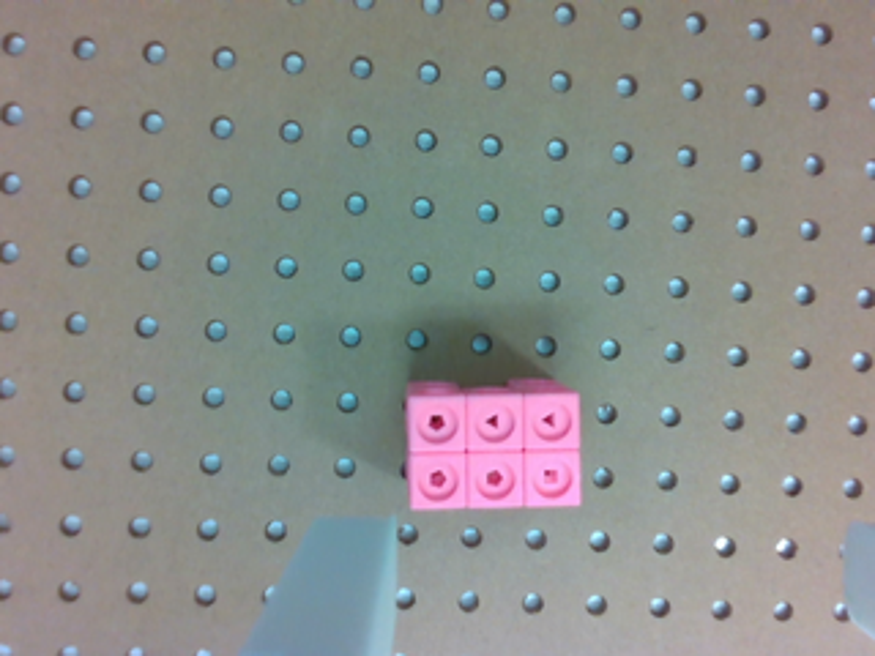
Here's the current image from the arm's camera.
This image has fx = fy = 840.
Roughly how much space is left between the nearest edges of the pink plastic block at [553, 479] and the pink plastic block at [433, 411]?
around 22 mm
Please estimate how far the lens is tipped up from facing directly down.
around 5°
